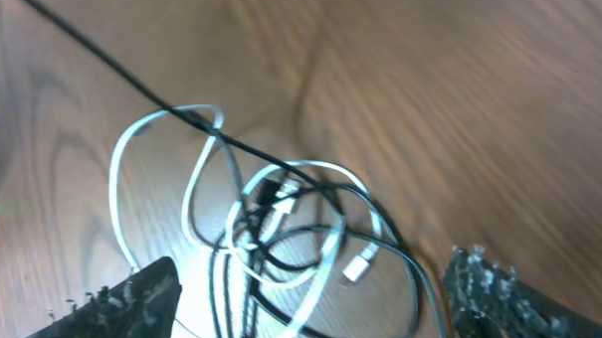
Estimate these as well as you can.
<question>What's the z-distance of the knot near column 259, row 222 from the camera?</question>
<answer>25.8 cm.</answer>
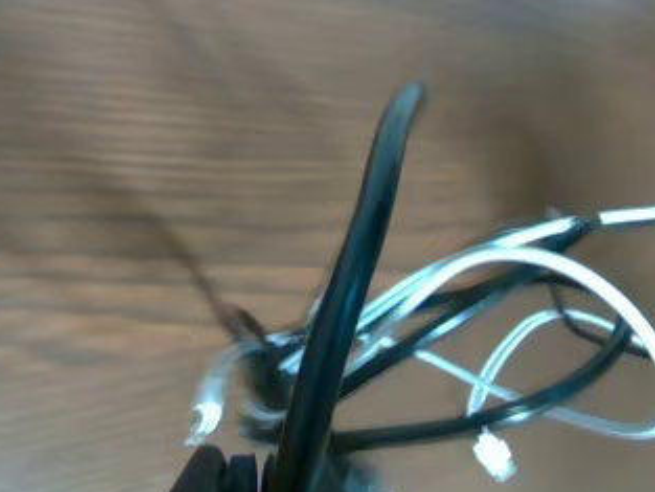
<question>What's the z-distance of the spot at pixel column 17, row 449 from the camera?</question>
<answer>25.3 cm.</answer>
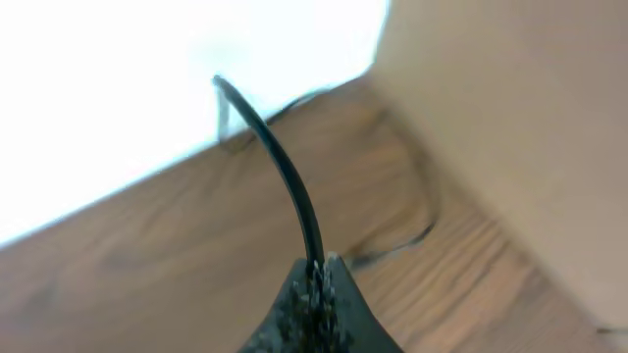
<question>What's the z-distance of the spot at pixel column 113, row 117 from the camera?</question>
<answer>27.8 cm.</answer>
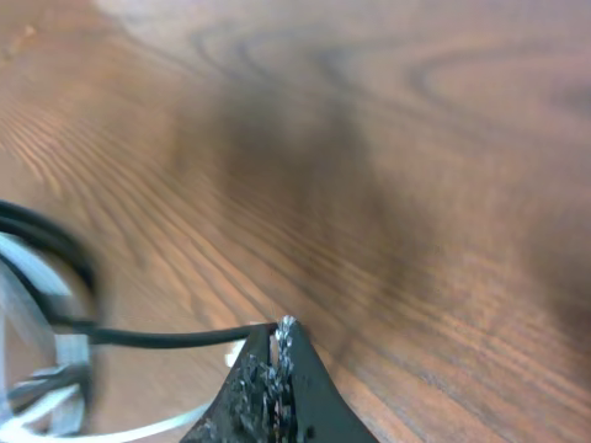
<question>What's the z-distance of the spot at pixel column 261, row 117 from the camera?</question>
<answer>36.0 cm.</answer>
